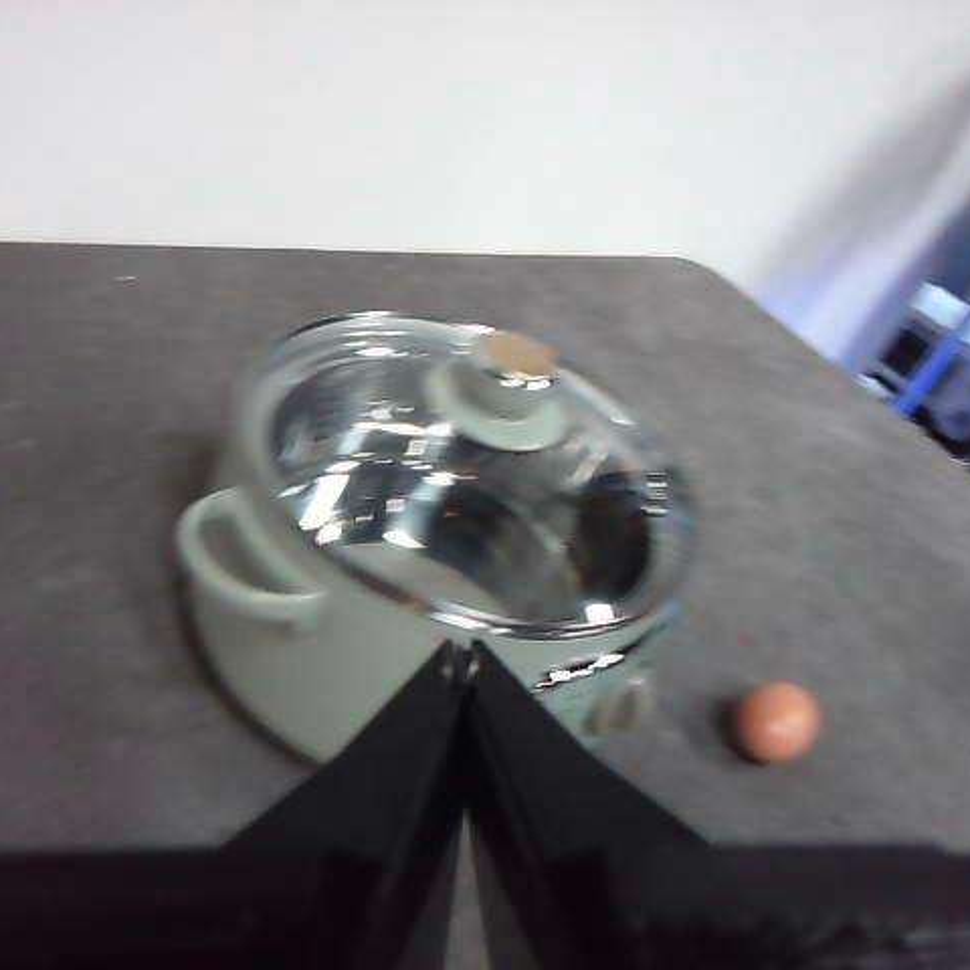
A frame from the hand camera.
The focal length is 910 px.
my fingertips and the lid, less than 25 inches apart? Answer yes or no.

Yes.

From the wrist camera's point of view, how high or low is the egg relative to the gripper's aim?

Down by 9.3 inches.

How far is it, along the gripper's heading, from the fingertips to the egg?

13.0 inches.

In which lateral direction, left or right, does the egg sit relative to the gripper?

Right.

